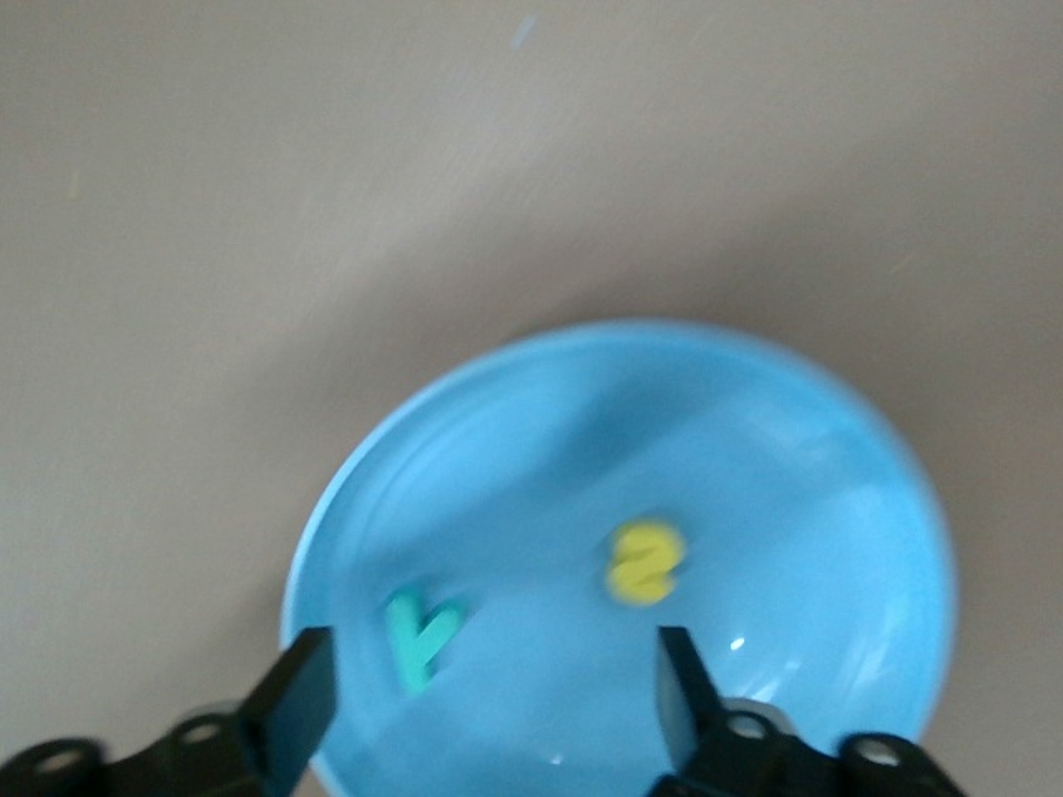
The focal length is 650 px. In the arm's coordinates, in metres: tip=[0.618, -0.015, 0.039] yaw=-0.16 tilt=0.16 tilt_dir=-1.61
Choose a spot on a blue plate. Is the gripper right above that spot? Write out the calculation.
Blue plate: at (482, 505)
Going straight down, the gripper lands at: (501, 569)
Offset right in the image ≈ -0.005 m
Offset up in the image ≈ 0.023 m
Image right, in the arm's axes = (cos(yaw), sin(yaw)) = (cos(-0.16), sin(-0.16)) = (0.987, -0.159)
Image up, in the arm's axes = (-sin(yaw), cos(yaw)) = (0.159, 0.987)
Move = offset right × image right + offset up × image up = -0.005 × (0.987, -0.159) + 0.023 × (0.159, 0.987) = (-0.001, 0.023) m
Target = tip + move = (0.618, -0.015) + (-0.001, 0.023) = (0.617, 0.008) m
Distance to move = √((-0.001)² + 0.023²) = 0.023 m
Lined up (within 0.02 m)? 0.023 ≥ 0.02, so no
